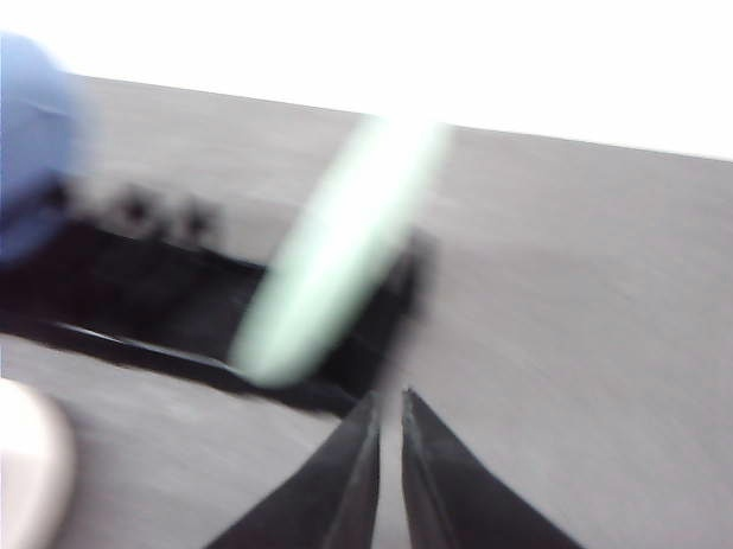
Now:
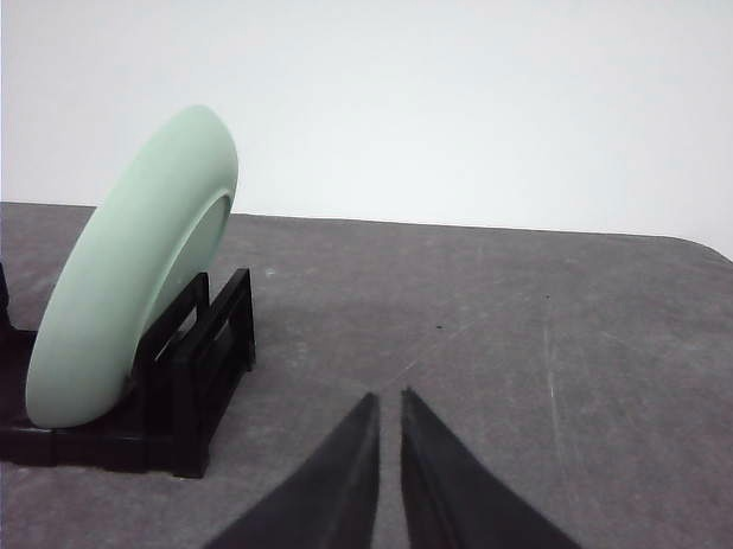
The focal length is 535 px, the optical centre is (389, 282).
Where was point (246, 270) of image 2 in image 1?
[430, 233]
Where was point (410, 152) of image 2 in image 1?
[614, 57]
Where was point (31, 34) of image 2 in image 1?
out of view
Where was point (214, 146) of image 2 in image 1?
[423, 137]
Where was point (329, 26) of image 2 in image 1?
out of view
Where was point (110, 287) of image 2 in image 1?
[324, 299]
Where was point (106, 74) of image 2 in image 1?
out of view
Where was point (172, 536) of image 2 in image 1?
hidden
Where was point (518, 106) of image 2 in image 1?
out of view
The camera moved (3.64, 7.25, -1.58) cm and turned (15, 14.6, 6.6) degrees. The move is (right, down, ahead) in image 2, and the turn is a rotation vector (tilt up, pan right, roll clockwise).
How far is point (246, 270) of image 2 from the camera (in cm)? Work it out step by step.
In image 1: (430, 233)
Lens distortion: small
Without the rotation = (430, 233) rotated by (-15, -14.6, -6.6) degrees = (294, 378)
Disparity in y = 378 - 270 = 108 px
Pixels from centre = 378 - 282 = 96 px
Depth = (focal length * move down - pixels from centre * move ahead) / disparity = (535 * 7.25 - 96 * (-1.58)) / 108 = (3878.75 - (-151.68)) / 108 = 4030.43 / 108 = 37.3 cm
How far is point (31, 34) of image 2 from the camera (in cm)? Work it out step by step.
In image 1: out of view, so can't triangulate
Depth: about 64.2 cm
